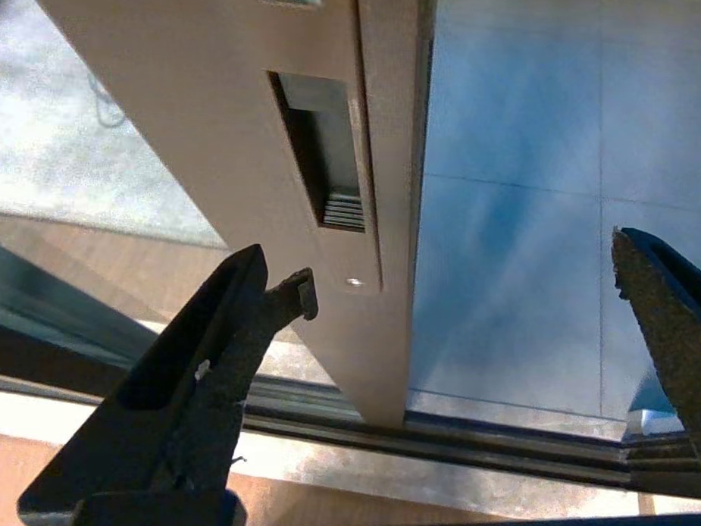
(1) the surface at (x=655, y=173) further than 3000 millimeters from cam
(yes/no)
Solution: no
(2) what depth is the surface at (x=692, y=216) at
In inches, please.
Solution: 50.0 inches, roughly.
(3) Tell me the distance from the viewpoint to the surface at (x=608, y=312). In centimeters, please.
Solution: It's roughly 121.2 centimeters from the lens.
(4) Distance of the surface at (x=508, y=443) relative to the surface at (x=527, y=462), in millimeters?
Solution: Close to 59 millimeters.
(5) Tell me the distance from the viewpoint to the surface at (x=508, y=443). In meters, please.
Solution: Close to 1.108 meters.
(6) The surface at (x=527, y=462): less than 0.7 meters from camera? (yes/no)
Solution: no
